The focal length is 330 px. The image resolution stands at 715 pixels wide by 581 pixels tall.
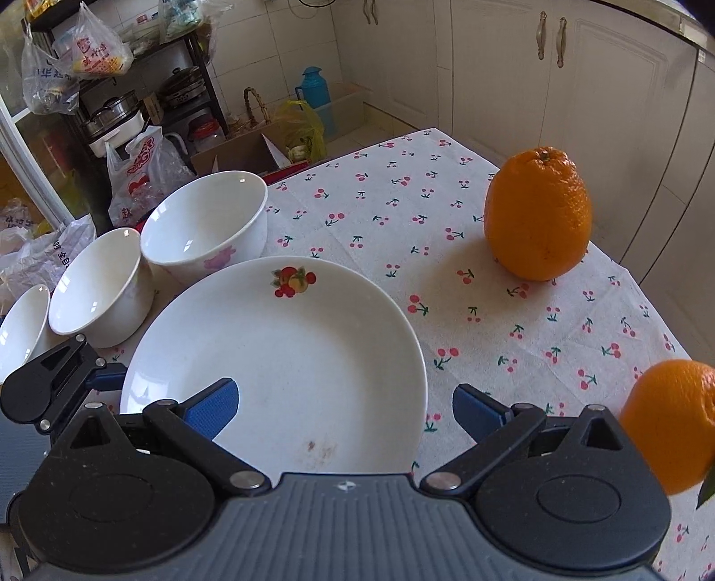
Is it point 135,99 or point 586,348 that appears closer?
point 586,348

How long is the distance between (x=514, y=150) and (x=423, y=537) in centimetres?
109.2

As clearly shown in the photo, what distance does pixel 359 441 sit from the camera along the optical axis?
0.574 ft

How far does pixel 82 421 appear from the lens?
0.224ft

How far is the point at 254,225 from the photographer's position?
0.221 metres

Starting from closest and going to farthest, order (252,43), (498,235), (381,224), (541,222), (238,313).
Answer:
(541,222) < (498,235) < (238,313) < (381,224) < (252,43)

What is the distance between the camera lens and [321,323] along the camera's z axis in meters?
0.218

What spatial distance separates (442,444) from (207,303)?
0.574ft

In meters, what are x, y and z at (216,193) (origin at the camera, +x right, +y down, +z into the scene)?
(-0.114, -0.100, 0.266)

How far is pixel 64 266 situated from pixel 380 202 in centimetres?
80.0

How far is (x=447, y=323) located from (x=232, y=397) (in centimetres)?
14.2

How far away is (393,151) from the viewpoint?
1.093 ft

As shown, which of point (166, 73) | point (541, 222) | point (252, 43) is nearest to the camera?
point (541, 222)

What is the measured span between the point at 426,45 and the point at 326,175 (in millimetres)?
1020

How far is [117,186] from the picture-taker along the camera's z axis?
984 millimetres

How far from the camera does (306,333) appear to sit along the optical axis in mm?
221

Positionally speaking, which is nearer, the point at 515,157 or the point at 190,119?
the point at 515,157

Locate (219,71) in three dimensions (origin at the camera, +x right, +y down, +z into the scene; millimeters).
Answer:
(-606, -1125, 1211)

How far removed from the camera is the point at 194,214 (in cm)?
26.9

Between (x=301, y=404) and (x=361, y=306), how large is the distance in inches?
2.70

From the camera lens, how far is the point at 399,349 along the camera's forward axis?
0.176 meters

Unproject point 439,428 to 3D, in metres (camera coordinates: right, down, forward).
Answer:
(0.052, 0.068, 0.174)

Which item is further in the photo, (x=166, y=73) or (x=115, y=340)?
(x=166, y=73)
